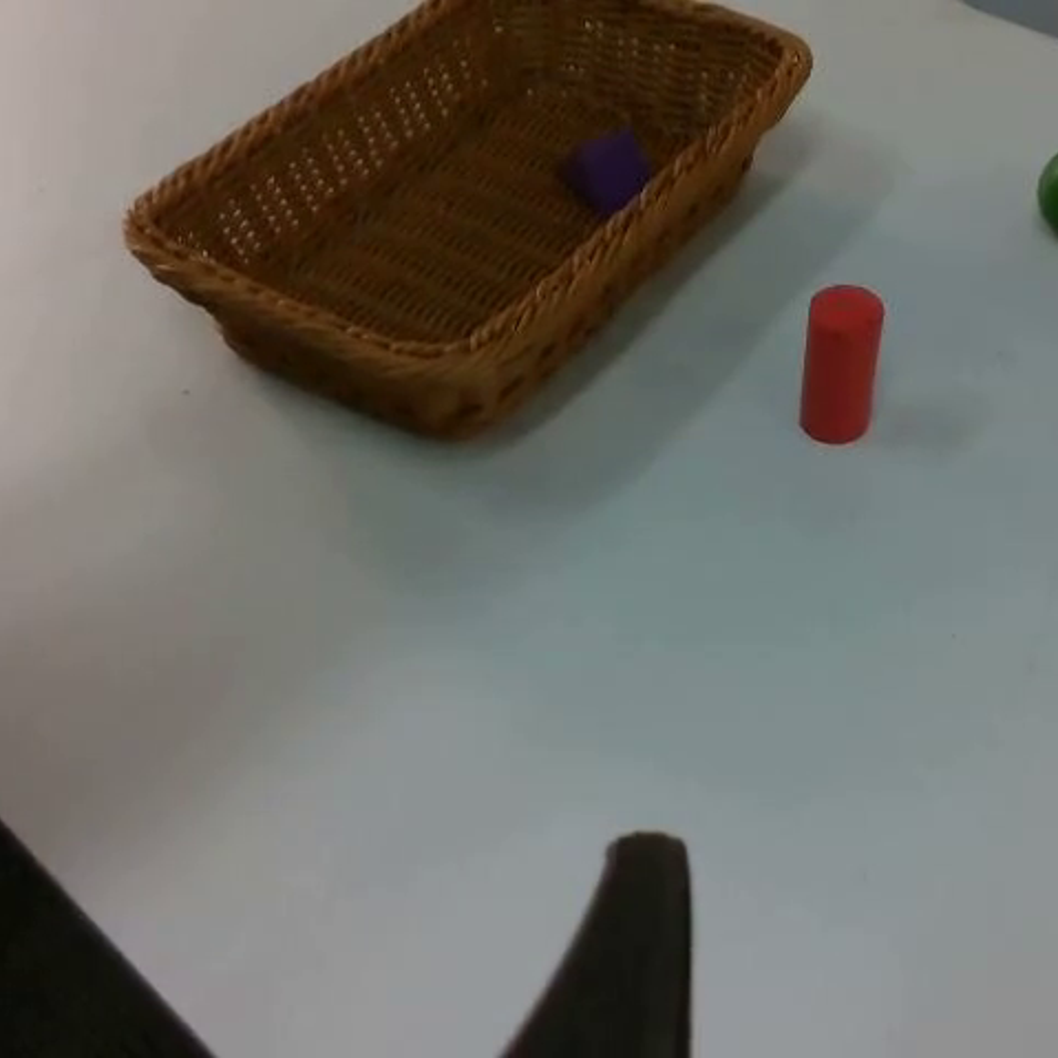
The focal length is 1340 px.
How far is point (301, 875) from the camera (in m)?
0.437
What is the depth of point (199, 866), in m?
0.441
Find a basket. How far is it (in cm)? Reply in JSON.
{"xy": [325, 339], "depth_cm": 51.4}
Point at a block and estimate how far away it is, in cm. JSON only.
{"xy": [608, 166], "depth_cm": 64.4}
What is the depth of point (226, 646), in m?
0.501
